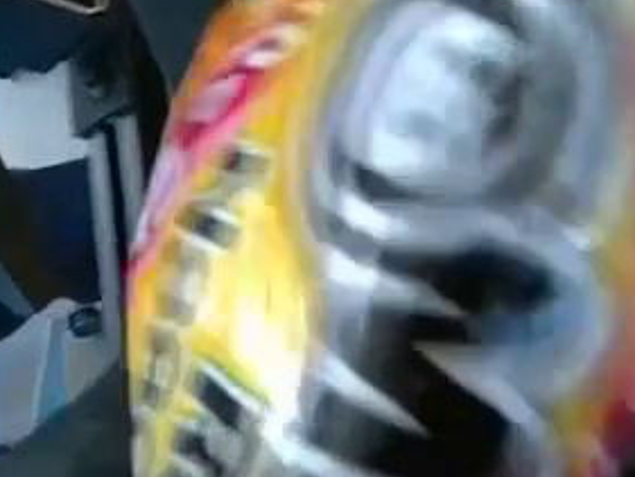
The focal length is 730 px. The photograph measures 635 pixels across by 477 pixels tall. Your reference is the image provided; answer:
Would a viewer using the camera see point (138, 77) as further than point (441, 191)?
Yes

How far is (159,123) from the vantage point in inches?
6.99

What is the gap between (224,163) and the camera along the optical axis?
6.6 cm

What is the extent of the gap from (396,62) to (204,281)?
0.080 feet

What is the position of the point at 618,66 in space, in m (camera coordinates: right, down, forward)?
(0.022, -0.013, 0.057)

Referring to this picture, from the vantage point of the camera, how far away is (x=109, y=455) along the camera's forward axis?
0.06 metres

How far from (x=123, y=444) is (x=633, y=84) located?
5.1 centimetres

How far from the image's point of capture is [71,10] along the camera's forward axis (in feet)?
0.56

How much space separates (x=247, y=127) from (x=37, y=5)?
126 mm

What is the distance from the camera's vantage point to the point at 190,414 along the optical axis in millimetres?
62

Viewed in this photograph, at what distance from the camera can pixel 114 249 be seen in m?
0.17

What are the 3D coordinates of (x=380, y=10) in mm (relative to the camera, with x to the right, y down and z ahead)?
(5, -18, 59)

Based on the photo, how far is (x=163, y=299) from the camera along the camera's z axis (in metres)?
0.07

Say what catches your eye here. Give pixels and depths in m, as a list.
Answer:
- packet (412, 261): 0.056 m

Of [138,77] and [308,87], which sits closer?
[308,87]

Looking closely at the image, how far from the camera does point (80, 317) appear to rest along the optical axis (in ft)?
0.57

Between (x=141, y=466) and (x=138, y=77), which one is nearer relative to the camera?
(x=141, y=466)
